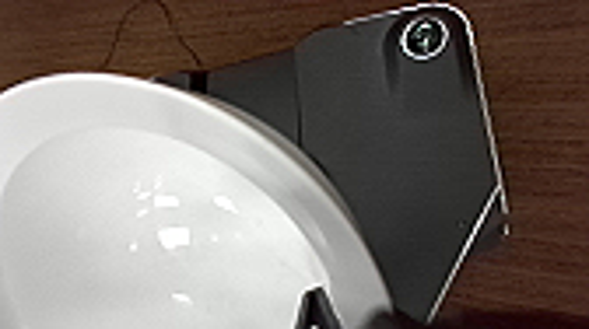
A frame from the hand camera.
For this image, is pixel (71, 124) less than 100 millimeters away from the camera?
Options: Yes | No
No
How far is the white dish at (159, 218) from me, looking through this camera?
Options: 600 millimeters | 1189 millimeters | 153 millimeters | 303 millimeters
153 millimeters
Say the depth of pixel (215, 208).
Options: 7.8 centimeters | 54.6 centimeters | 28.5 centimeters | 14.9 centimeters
14.9 centimeters
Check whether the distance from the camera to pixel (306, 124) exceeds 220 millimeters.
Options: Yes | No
Yes
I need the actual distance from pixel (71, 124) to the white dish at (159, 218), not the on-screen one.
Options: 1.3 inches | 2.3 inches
2.3 inches
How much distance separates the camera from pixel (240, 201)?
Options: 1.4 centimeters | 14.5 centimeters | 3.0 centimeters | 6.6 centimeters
14.5 centimeters
